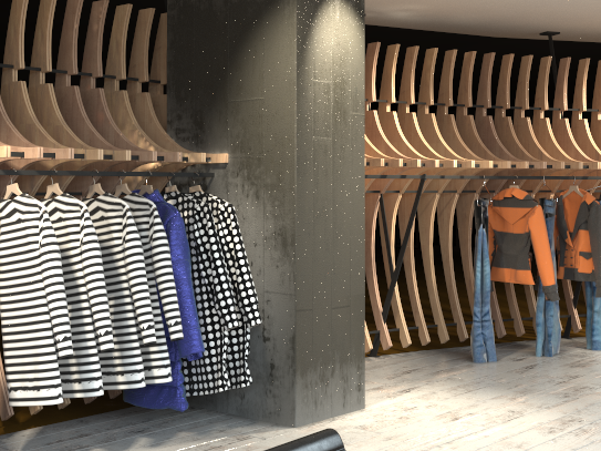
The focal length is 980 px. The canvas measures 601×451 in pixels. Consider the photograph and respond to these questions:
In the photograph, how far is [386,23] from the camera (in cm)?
848

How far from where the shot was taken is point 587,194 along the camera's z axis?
7857 millimetres

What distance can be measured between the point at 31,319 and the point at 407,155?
12.4ft

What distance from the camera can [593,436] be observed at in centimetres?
537

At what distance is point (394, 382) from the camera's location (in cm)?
684

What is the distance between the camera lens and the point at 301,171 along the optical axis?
5.58 meters

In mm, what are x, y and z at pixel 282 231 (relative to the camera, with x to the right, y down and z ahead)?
(-100, 30, 5620)

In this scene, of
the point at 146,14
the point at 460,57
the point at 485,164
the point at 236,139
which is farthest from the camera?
the point at 460,57

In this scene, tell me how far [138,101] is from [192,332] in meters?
1.81

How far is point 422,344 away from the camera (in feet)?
26.2

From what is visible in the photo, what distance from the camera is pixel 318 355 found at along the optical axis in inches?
225

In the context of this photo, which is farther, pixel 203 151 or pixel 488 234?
pixel 488 234

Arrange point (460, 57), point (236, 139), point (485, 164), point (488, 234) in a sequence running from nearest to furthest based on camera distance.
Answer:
point (236, 139)
point (485, 164)
point (488, 234)
point (460, 57)

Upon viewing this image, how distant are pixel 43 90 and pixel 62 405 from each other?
1.84 metres

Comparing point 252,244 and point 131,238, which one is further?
point 252,244

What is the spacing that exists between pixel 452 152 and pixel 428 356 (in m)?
1.65

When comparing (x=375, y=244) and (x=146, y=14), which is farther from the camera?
(x=375, y=244)

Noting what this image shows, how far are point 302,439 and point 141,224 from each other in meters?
3.48

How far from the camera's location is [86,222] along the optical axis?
16.1 ft

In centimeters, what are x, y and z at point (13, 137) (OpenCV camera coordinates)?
(-157, -48, 539)

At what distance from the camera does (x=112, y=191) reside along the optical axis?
603cm

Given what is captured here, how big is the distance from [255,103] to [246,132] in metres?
0.18

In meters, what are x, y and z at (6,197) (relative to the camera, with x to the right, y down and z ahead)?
(-1.48, -0.14, 4.98)
